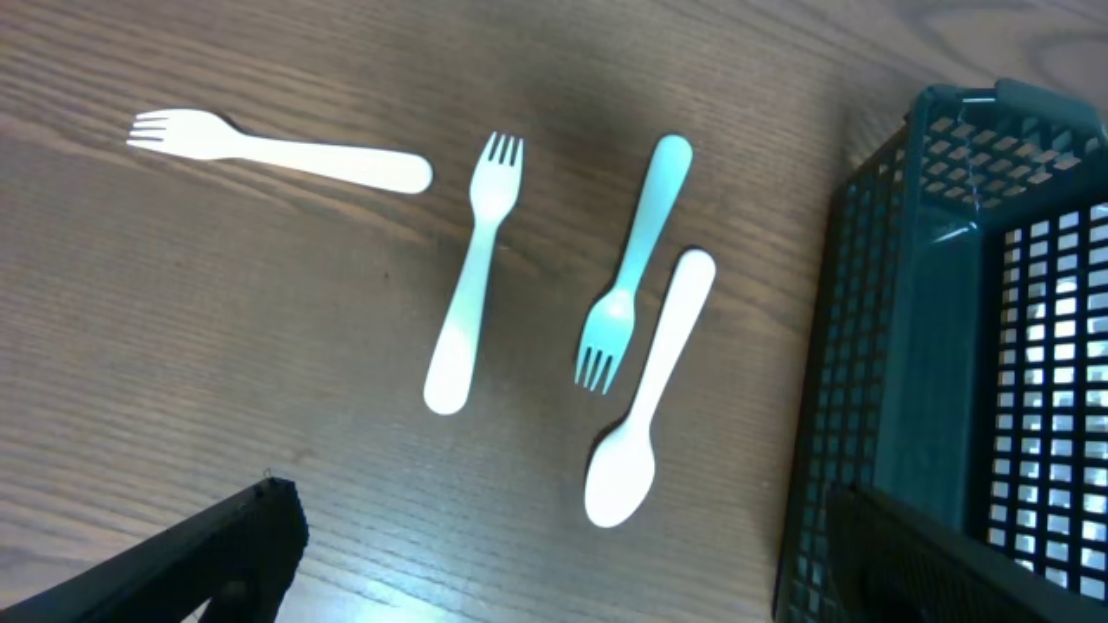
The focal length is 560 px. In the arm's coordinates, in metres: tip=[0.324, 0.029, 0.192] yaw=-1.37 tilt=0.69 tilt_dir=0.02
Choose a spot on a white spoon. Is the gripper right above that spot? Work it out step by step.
White spoon: at (620, 466)
Going straight down, the gripper lands at: (498, 460)
Offset right in the picture ~ 0.064 m
Offset up in the picture ~ -0.003 m
Picture right, in the arm's axes = (cos(yaw), sin(yaw)) = (cos(-1.37), sin(-1.37)) = (0.199, -0.980)
Picture up, in the arm's axes = (-sin(yaw), cos(yaw)) = (0.980, 0.199)
Move = offset right * picture right + offset up * picture up = 0.064 * (0.199, -0.980) + (-0.003) * (0.980, 0.199) = (0.010, -0.063) m
New position = tip + move = (0.324, 0.029) + (0.010, -0.063) = (0.334, -0.034) m
Distance to move = sqrt(0.010**2 + (-0.063)**2) = 0.064 m
Lined up (within 0.02 m)? 0.064 >= 0.02, so no
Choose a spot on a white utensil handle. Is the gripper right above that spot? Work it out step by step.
White utensil handle: at (386, 170)
Going straight down, the gripper lands at: (498, 460)
Offset right in the picture ~ -0.066 m
Offset up in the picture ~ 0.154 m
Picture right, in the arm's axes = (cos(yaw), sin(yaw)) = (cos(-1.37), sin(-1.37)) = (0.199, -0.980)
Picture up, in the arm's axes = (-sin(yaw), cos(yaw)) = (0.980, 0.199)
Move = offset right * picture right + offset up * picture up = -0.066 * (0.199, -0.980) + 0.154 * (0.980, 0.199) = (0.138, 0.095) m
New position = tip + move = (0.324, 0.029) + (0.138, 0.095) = (0.462, 0.124) m
Distance to move = sqrt(0.138**2 + 0.095**2) = 0.168 m
Lined up (within 0.02 m)? 0.168 >= 0.02, so no
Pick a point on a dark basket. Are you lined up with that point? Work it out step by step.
Dark basket: at (956, 404)
Going straight down, the gripper lands at: (498, 460)
Offset right in the picture ~ 0.266 m
Offset up in the picture ~ 0.032 m
Picture right, in the arm's axes = (cos(yaw), sin(yaw)) = (cos(-1.37), sin(-1.37)) = (0.199, -0.980)
Picture up, in the arm's axes = (-sin(yaw), cos(yaw)) = (0.980, 0.199)
Move = offset right * picture right + offset up * picture up = 0.266 * (0.199, -0.980) + 0.032 * (0.980, 0.199) = (0.084, -0.254) m
New position = tip + move = (0.324, 0.029) + (0.084, -0.254) = (0.408, -0.225) m
Distance to move = sqrt(0.084**2 + (-0.254)**2) = 0.268 m
Lined up (within 0.02 m)? 0.268 >= 0.02, so no
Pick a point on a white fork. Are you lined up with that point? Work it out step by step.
White fork: at (186, 132)
Going straight down, the gripper lands at: (498, 460)
Offset right in the picture ~ -0.172 m
Offset up in the picture ~ 0.170 m
Picture right, in the arm's axes = (cos(yaw), sin(yaw)) = (cos(-1.37), sin(-1.37)) = (0.199, -0.980)
Picture up, in the arm's axes = (-sin(yaw), cos(yaw)) = (0.980, 0.199)
Move = offset right * picture right + offset up * picture up = -0.172 * (0.199, -0.980) + 0.170 * (0.980, 0.199) = (0.132, 0.202) m
New position = tip + move = (0.324, 0.029) + (0.132, 0.202) = (0.456, 0.231) m
Distance to move = sqrt(0.132**2 + 0.202**2) = 0.241 m
Lined up (within 0.02 m)? 0.241 >= 0.02, so no
